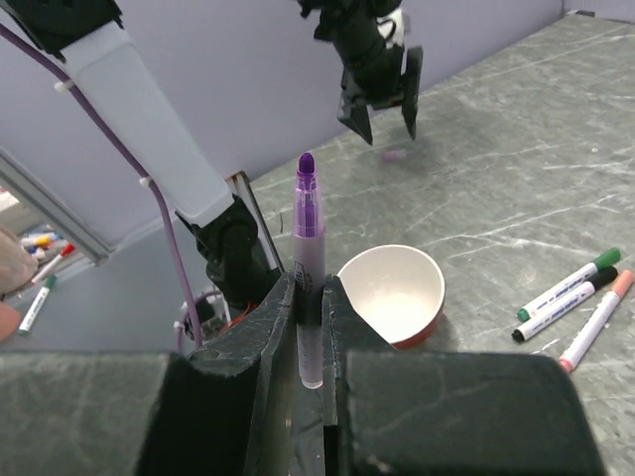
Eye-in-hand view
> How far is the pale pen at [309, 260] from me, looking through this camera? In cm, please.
12.5 centimetres
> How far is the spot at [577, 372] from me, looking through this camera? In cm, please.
33.7 centimetres
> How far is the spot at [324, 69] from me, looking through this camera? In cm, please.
68.3 centimetres
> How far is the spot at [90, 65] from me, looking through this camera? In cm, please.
29.0 centimetres
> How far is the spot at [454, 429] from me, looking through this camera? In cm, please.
3.0 centimetres
